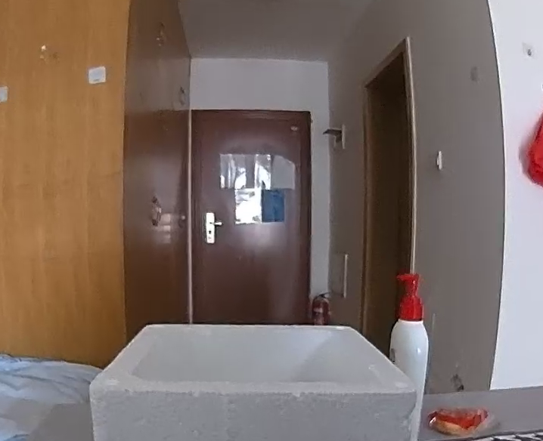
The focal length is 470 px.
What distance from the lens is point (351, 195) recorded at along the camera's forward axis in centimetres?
342.5

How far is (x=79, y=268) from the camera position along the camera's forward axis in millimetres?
1444

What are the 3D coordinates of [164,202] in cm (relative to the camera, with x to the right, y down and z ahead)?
(-56.6, -10.6, 246.0)

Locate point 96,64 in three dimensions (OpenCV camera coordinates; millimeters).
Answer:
(-573, -564, 1464)

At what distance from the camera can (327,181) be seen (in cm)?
411.9

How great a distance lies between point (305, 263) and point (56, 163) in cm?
288.3

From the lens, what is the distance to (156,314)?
6.923 feet

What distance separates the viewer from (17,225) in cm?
142.4

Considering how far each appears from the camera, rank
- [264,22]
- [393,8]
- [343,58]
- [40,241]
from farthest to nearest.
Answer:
[343,58], [264,22], [393,8], [40,241]

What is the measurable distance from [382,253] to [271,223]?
131.5 centimetres

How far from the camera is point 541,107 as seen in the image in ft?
4.943

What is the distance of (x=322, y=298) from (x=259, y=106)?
1778 mm

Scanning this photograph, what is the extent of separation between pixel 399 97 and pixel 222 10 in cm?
136.1

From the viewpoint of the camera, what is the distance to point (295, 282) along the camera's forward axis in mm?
4067

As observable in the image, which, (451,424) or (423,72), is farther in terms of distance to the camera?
(423,72)

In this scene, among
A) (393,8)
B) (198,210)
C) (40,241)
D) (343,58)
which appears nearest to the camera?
(40,241)

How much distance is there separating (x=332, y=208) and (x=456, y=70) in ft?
7.479

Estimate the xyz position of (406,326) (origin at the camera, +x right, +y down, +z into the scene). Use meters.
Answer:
(0.153, 0.113, 0.498)

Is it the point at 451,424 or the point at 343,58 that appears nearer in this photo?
the point at 451,424

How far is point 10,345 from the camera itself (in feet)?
4.631

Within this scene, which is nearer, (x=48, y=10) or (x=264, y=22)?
(x=48, y=10)

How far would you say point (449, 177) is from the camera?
1923 mm

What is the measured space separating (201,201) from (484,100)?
278.9cm
